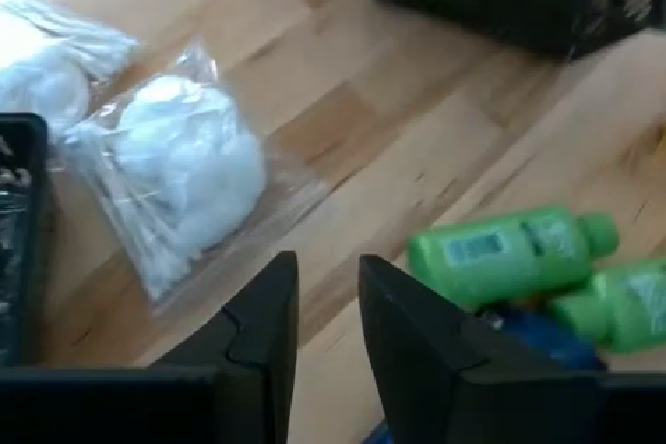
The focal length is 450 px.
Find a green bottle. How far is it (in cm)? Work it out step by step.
Location: (515, 256)
Edges: (506, 215), (522, 296)
Apparent size = sqrt((522 - 506)^2 + (296 - 215)^2) = 83 px
True size ≈ 3.7 cm
Distance from the camera = focal length * true size / apparent size = 450 * 3.7 / 83 = 20.1 cm
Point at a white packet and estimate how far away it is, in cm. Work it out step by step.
Location: (203, 194)
Edges: (131, 89), (247, 254)
Apparent size = sqrt((247 - 131)^2 + (254 - 89)^2) = 202 px
True size ≈ 9.1 cm
Distance from the camera = focal length * true size / apparent size = 450 * 9.1 / 202 = 20.3 cm
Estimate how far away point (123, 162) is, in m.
0.19
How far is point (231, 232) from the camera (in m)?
0.21
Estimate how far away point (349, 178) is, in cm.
23.0
